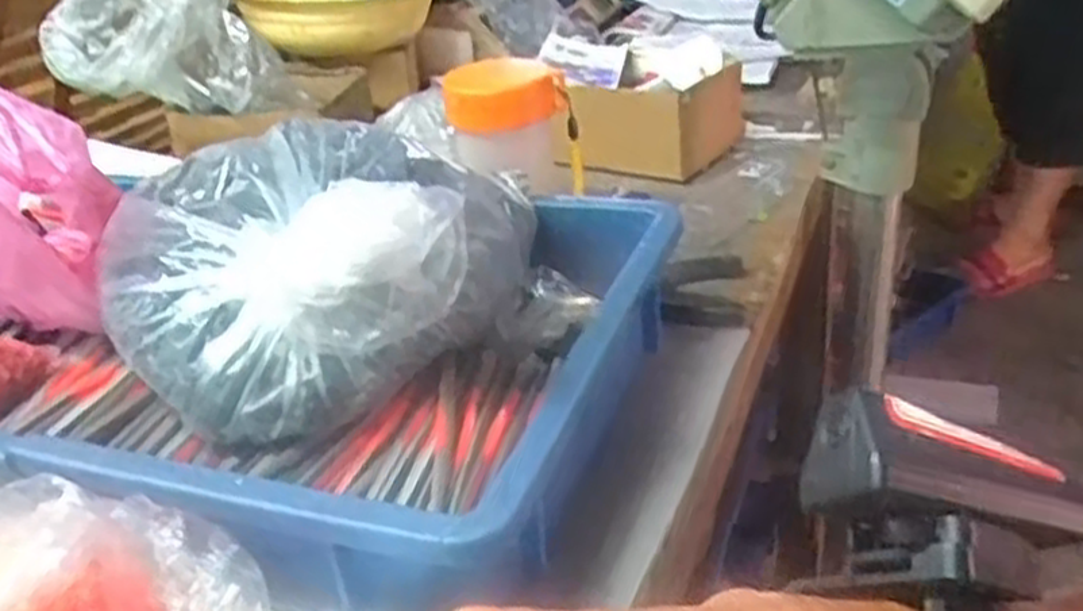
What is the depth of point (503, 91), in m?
0.659
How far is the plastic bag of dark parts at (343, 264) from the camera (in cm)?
49.8
